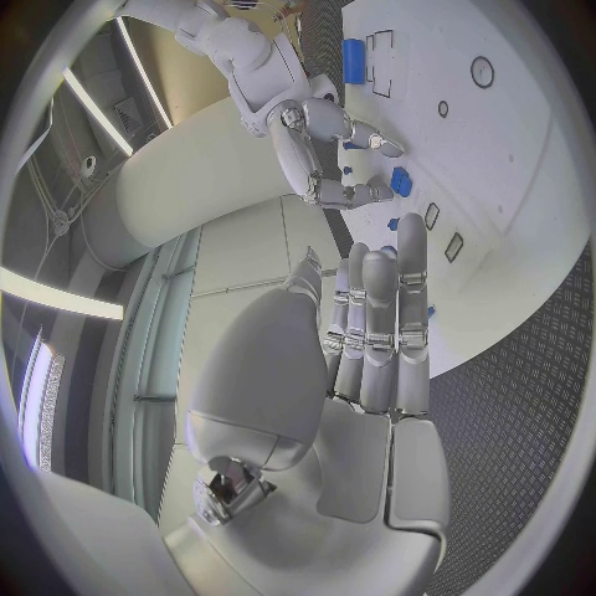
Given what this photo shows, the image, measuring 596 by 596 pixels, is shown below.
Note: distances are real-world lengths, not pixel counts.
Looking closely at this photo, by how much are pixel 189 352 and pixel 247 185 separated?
1107mm

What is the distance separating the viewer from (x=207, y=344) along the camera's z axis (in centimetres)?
105.5

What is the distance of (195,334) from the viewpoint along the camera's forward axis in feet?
3.644

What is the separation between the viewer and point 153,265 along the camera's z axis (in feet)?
5.455

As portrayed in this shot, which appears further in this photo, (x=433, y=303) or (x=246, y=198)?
(x=246, y=198)

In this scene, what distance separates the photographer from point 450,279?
12.1cm

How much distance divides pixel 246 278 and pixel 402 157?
1.229 meters

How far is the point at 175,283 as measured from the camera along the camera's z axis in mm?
1702

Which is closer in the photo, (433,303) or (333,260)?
(433,303)

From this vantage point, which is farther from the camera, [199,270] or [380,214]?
[199,270]

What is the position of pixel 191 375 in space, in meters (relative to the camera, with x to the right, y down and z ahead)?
(-0.738, 0.409, 0.972)

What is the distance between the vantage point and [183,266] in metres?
1.786

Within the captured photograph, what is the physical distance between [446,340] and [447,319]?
0.065ft

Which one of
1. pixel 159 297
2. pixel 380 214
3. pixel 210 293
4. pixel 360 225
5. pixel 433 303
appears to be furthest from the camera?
pixel 159 297

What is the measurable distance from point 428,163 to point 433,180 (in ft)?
0.050

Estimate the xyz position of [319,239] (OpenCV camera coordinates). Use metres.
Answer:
(0.160, -0.410, 1.361)

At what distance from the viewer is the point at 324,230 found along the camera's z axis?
1.390 meters

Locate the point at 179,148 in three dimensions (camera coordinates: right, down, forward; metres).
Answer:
(-0.842, -0.851, 0.821)

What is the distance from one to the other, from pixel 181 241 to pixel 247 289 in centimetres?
158.5

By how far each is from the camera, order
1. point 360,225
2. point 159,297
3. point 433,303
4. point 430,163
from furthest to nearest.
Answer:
point 159,297 > point 360,225 > point 433,303 > point 430,163

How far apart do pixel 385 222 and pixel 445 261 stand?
0.397 feet

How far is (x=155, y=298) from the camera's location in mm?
1635

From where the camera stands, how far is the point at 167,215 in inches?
47.87
